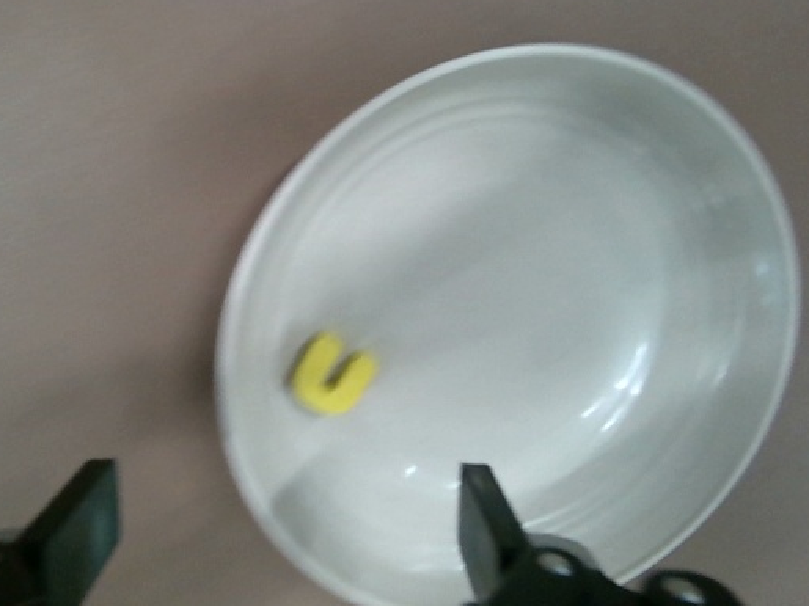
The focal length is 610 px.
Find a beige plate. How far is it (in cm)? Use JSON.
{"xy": [709, 195], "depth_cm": 20.6}
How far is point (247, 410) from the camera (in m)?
0.191
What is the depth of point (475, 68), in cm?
17.6
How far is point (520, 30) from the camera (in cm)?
19.7
